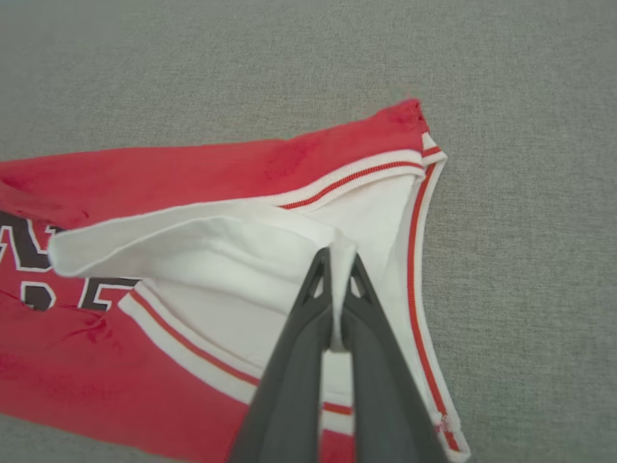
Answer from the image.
(1) How far away does the point at column 138, row 92 sit from the point where this was shot (inches)?
Solution: roughly 9.4 inches
(2) What's the depth to the point at column 395, row 29 (inches)?
Solution: roughly 9.1 inches
(3) Estimate the distance from the camera to the point at column 125, row 35. Measure in inches.
Solution: roughly 10.8 inches
(4) distance camera the point at column 463, row 391
Measure in inches.
Solution: roughly 5.5 inches
(5) Need depth of the point at column 56, row 116 from the camera. Measure in inches.
Solution: roughly 9.6 inches
(6) The point at column 125, row 35 from the point at column 29, row 325, distance (inches)?
Solution: roughly 9.6 inches
(7) The point at column 29, row 325 — depth (inches)?
Solution: roughly 6.8 inches
(8) Distance of the point at column 102, row 337 from the lens (inches)?
Solution: roughly 6.5 inches
